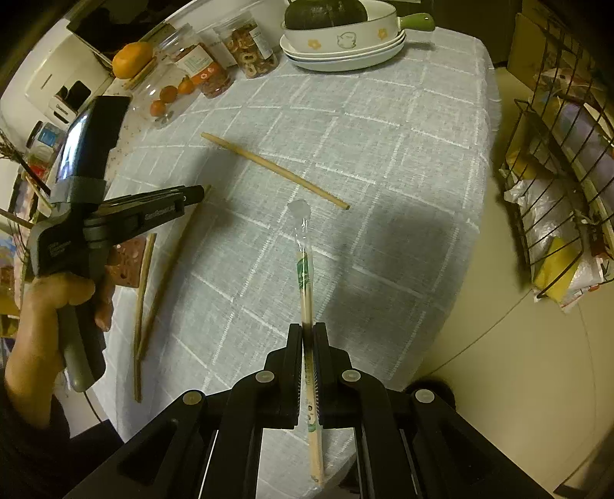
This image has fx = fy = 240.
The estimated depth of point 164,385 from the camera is 21.4 cm.
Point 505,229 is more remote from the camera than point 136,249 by 10.0 cm.
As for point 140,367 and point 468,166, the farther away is point 140,367.
